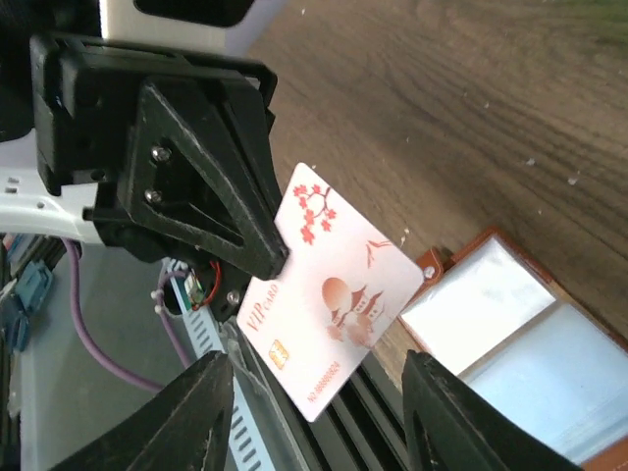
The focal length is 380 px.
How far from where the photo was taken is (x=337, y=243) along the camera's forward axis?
0.117 m

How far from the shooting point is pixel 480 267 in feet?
0.888

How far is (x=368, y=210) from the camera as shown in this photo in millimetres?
366

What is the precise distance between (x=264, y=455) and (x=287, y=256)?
285 millimetres

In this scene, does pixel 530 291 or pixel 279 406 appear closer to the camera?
pixel 530 291

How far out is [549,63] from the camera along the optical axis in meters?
0.311

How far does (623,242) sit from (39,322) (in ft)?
2.758

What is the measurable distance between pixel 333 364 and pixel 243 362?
282 mm

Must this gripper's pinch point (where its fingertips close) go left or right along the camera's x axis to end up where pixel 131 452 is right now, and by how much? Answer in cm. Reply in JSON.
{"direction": "left", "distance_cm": 2.6}

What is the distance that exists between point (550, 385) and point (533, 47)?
10.68 inches

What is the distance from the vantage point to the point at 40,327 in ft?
2.231

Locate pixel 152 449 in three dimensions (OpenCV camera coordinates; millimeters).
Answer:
(-23, 31, 55)

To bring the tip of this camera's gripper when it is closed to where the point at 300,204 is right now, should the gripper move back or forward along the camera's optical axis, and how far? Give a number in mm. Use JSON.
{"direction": "forward", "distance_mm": 30}

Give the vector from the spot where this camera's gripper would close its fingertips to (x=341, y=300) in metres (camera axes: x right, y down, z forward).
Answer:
(0.008, -0.014, 0.025)

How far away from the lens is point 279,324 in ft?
0.477

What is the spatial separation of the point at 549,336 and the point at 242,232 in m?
0.220

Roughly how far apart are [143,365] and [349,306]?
0.448 meters

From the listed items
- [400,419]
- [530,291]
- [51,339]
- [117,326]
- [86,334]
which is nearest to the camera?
[530,291]

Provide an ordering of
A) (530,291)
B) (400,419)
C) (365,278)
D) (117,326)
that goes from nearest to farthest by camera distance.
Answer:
(365,278)
(530,291)
(400,419)
(117,326)

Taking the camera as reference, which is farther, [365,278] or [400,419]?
[400,419]

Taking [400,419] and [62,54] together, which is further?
[400,419]

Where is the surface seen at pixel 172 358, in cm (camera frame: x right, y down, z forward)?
(-16.7, 14.7, 45.5)

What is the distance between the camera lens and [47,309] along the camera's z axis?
68.8cm

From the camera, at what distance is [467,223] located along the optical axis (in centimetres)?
30.9

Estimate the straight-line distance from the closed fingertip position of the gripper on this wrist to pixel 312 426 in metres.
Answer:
0.267

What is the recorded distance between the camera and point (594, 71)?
0.290 meters

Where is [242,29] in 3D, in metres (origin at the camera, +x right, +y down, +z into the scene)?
(-0.112, -0.331, 0.612)
